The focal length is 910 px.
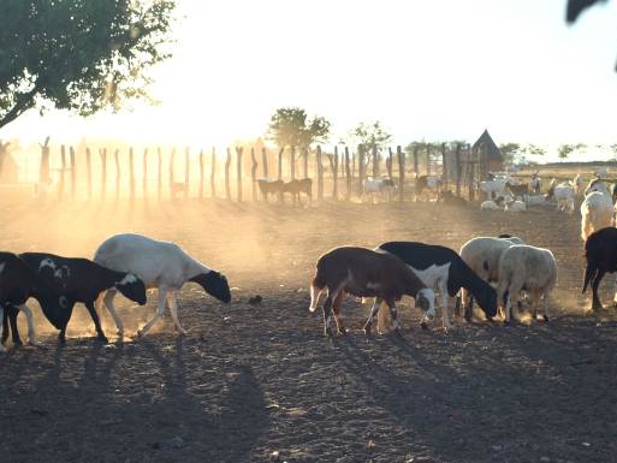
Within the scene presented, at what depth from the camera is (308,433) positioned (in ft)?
25.0

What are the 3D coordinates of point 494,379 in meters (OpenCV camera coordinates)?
(1.94, 1.54, 9.41)

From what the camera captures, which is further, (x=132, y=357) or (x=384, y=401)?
(x=132, y=357)

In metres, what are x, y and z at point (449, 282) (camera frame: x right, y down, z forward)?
(2.02, 0.72, 12.99)

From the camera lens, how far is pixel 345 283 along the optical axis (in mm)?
12115

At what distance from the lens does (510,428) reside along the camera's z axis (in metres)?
7.58

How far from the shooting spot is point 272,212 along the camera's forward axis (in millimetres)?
39528

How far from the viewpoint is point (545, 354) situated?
10572 mm

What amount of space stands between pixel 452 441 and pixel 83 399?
365 centimetres

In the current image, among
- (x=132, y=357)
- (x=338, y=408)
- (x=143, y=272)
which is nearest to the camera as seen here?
(x=338, y=408)

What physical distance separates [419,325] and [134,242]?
4.22 metres

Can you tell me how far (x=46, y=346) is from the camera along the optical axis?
11511 mm

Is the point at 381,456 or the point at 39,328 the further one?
the point at 39,328

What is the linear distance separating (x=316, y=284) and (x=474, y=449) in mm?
5530

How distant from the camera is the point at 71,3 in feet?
88.5

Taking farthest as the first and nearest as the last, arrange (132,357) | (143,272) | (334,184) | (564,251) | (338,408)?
(334,184)
(564,251)
(143,272)
(132,357)
(338,408)

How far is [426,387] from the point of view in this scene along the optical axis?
9109 millimetres

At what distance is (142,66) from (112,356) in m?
22.1

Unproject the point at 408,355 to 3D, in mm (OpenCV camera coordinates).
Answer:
(1182, 1467, 10751)

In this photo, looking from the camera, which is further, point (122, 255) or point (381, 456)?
point (122, 255)

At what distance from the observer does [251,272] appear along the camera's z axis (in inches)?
778

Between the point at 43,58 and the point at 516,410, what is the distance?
73.8 ft

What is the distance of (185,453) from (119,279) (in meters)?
5.64
